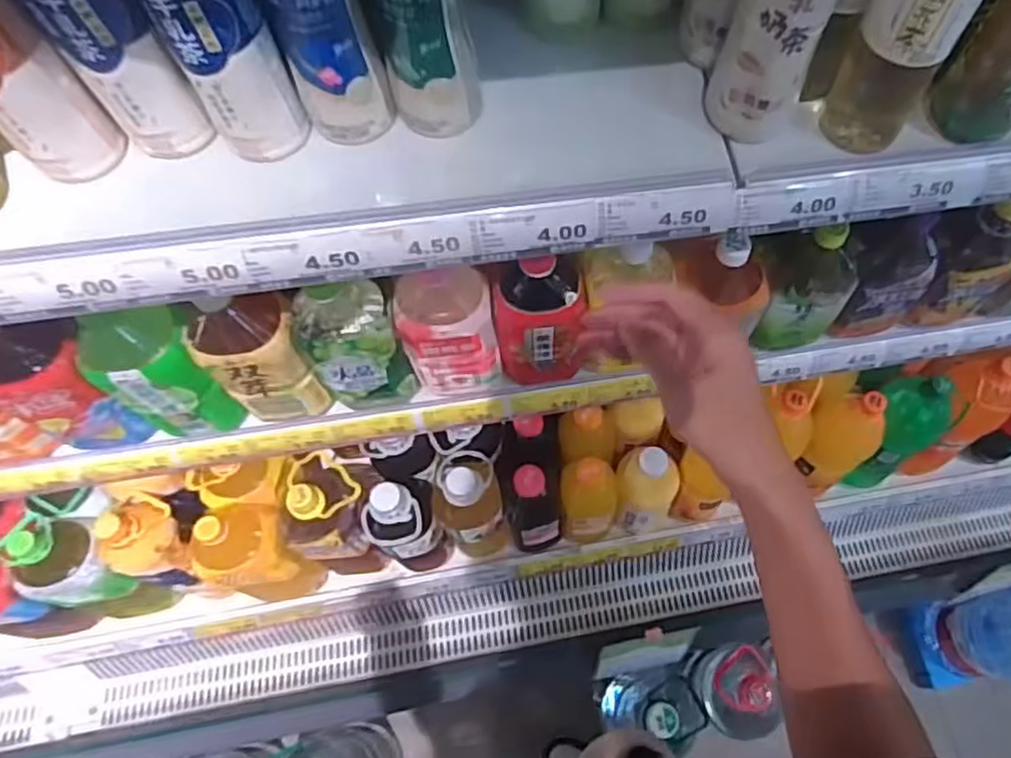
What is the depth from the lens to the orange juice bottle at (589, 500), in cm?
99.8
